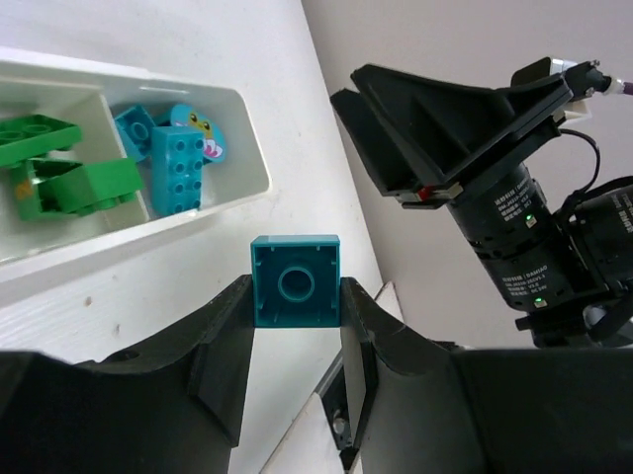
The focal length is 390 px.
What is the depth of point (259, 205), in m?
0.43
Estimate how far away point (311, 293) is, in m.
0.14
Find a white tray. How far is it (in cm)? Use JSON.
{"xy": [77, 91], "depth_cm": 21.9}
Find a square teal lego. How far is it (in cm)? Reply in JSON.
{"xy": [295, 267], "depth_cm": 13.6}
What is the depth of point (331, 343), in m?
0.52
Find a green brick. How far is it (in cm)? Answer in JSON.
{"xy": [38, 204], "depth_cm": 20.0}
